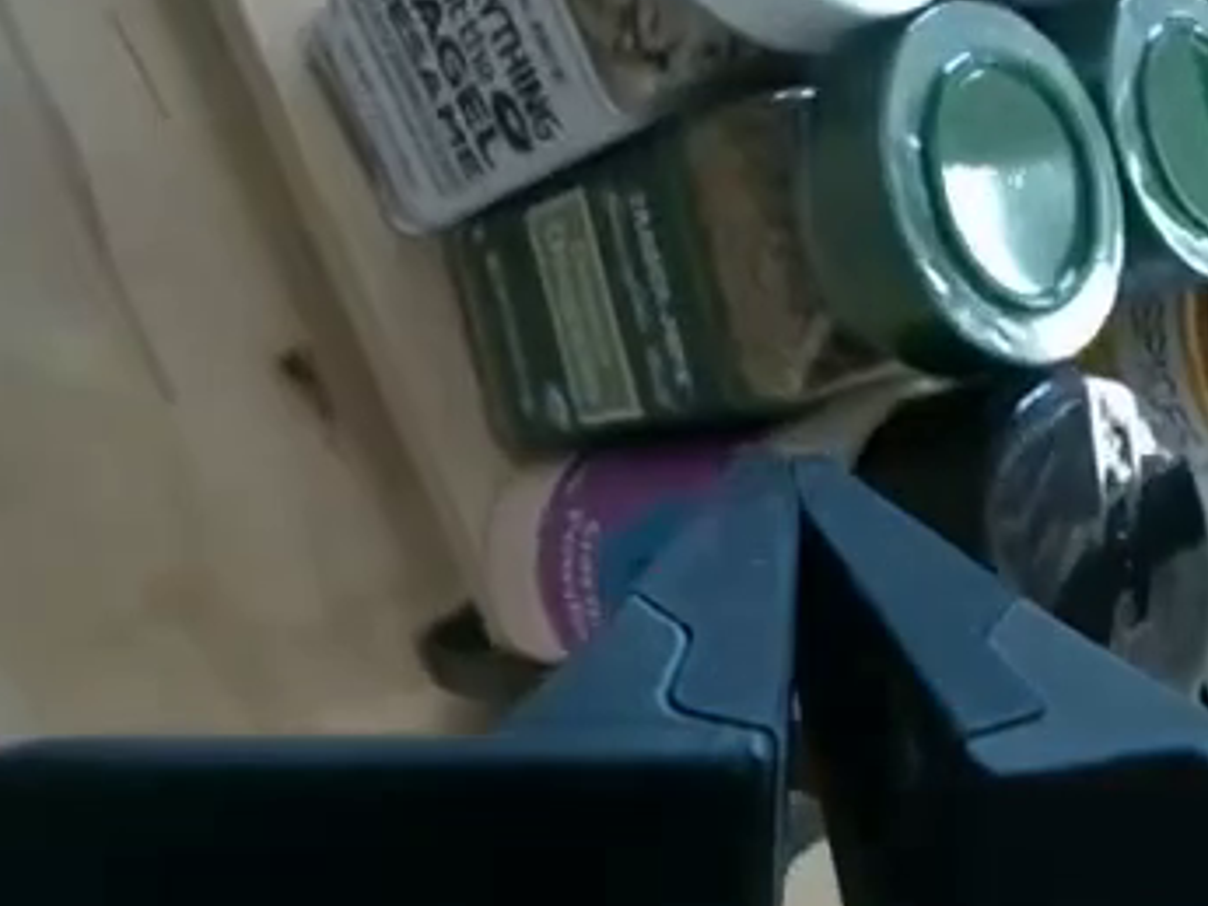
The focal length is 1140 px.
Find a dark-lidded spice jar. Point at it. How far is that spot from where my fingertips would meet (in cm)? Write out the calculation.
Where the fingertips would meet: at (798, 498), depth ≈ 10.9 cm
Dark-lidded spice jar: at (852, 229), depth ≈ 12.7 cm
Forward = object depth − fingertip depth = 12.7 − 10.9 = 1.8 cm
Right of the fingertips ≈ 0.8 cm
Down from the fingertips ≈ -2.7 cm
Distance = √(forward² + right² + down²) = √(1.8² + 0.8² + (-2.7)²) = 3.3 cm
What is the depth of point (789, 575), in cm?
7.9
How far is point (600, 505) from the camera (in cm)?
17.5
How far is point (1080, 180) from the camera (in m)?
0.143
